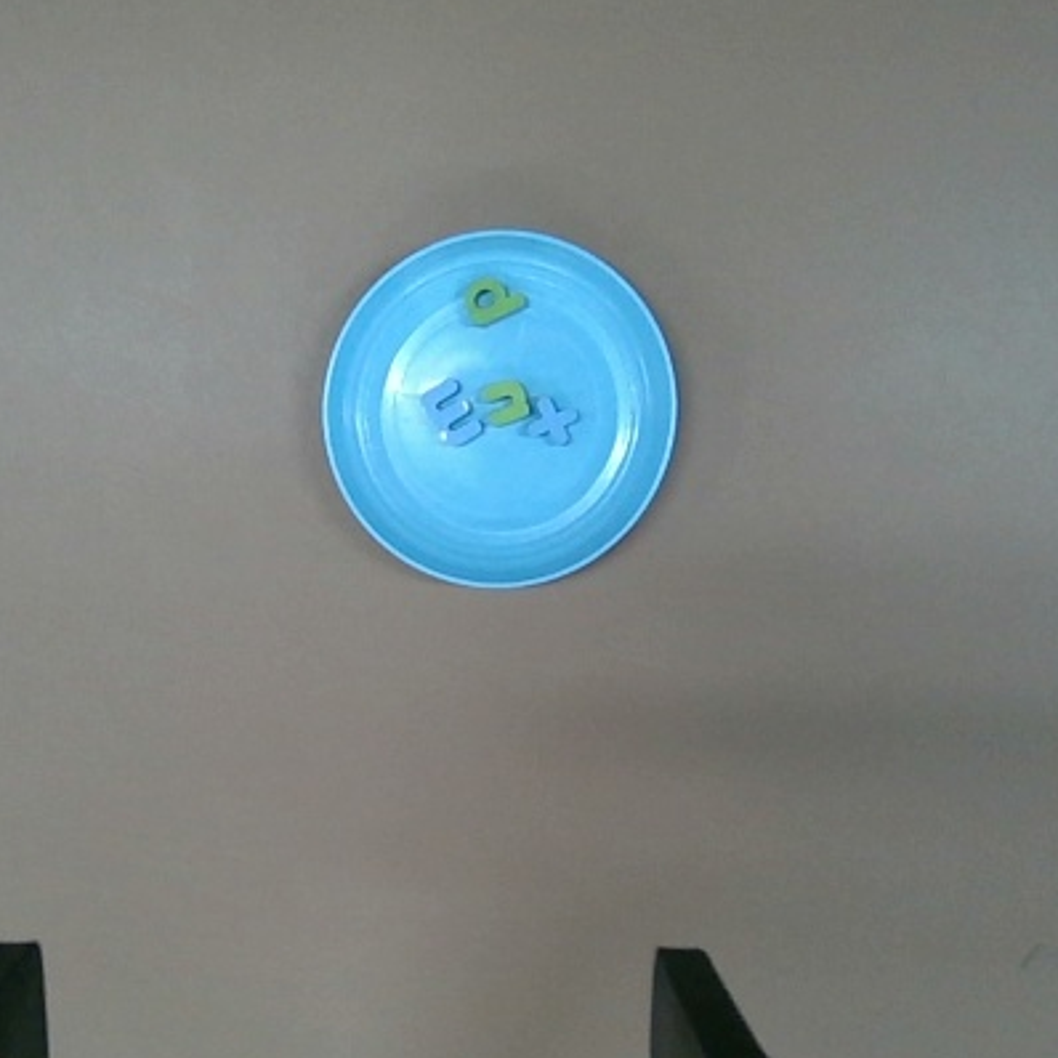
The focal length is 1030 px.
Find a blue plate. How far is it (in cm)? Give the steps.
Location: (501, 378)
Edge pixels: (501, 232), (501, 586)
Size in pixels = 586 − 232 = 354 px
Real size ≈ 19.7 cm
Distance = focal length × real size ÷ size in pixels = 1030 × 19.7 ÷ 354 = 57.3 cm
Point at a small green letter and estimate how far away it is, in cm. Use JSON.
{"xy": [490, 301], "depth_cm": 58.7}
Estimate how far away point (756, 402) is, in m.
0.594
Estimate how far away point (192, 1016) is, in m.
0.689
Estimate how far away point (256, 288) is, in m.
0.604
